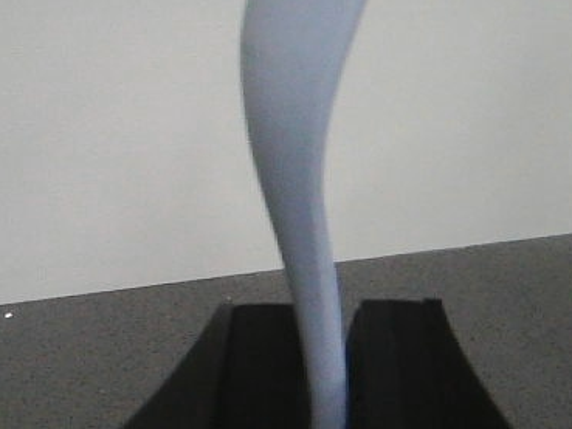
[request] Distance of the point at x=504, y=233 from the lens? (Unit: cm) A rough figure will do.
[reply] 75 cm
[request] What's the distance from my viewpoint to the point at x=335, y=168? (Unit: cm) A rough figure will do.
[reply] 69 cm
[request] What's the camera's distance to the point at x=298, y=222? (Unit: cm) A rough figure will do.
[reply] 9 cm
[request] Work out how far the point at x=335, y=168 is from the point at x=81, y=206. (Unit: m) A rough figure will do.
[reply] 0.22 m
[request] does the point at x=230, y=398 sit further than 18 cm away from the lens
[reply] nope
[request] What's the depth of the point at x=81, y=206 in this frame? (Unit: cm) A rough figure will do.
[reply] 66 cm
